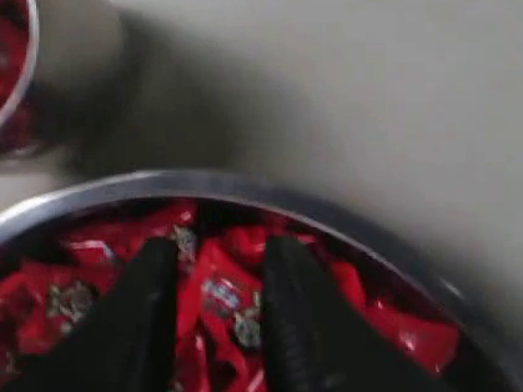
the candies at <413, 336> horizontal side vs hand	Right
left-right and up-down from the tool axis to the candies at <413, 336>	Right by 5.3 centimetres, down by 4.5 centimetres
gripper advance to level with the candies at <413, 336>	3.7 centimetres
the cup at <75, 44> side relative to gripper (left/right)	Left
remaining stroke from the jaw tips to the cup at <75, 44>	6.3 centimetres
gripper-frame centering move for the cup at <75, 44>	Left by 3.9 centimetres, up by 3.1 centimetres
